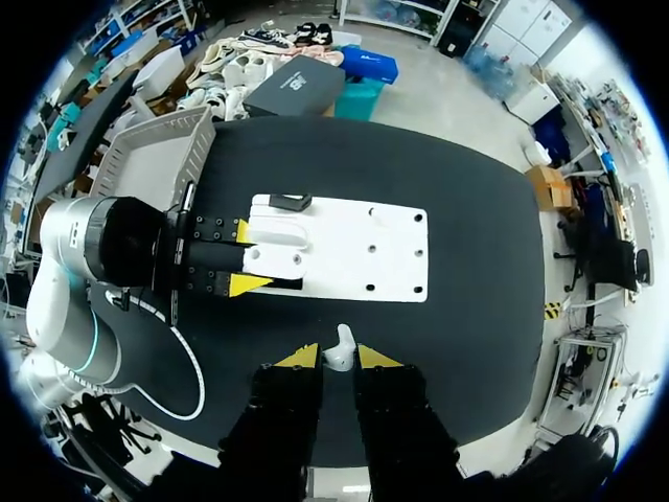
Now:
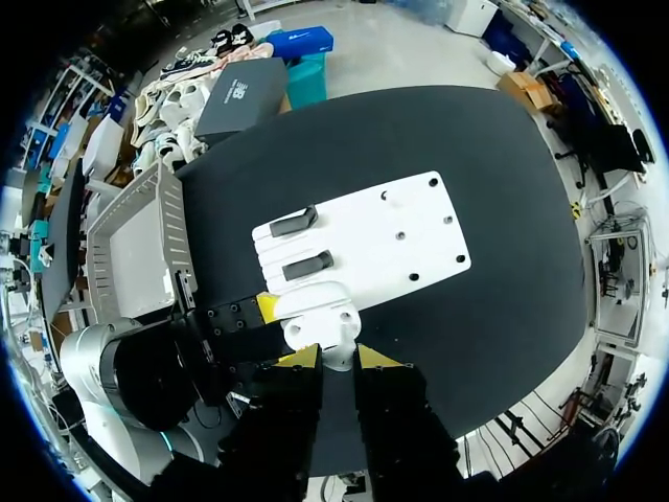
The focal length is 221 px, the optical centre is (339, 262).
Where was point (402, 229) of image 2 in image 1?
[375, 244]
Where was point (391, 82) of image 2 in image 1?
[431, 133]
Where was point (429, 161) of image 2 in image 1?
[424, 202]
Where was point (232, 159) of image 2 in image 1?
[265, 134]
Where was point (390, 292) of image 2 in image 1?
[344, 291]
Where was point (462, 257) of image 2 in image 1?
[420, 289]
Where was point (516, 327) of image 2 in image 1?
[452, 377]
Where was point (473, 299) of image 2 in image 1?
[417, 331]
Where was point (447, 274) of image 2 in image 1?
[401, 298]
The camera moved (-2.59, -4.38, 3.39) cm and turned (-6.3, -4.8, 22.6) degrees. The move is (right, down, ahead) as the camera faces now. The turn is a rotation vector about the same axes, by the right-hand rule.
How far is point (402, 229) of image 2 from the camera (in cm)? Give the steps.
Same point in image 1: (375, 244)
Lens distortion: small
Without the rotation = (375, 244) rotated by (6.3, 4.8, -22.6) degrees = (380, 203)
Shift in y = 203 − 229 = -26 px
Pixels from centre = 203 − 262 = -59 px
Depth = (focal length × move down − pixels from centre × move ahead) ÷ shift = (221 × (-4.38) − (-59) × 3.39) ÷ (-26) = (-967.98 − (-200.01)) ÷ (-26) = -767.97 ÷ (-26) = 29.5 cm
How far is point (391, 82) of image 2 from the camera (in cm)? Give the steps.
Same point in image 1: (431, 133)
Lens distortion: too large to triangulate
Depth by eye ≈ 109.3 cm
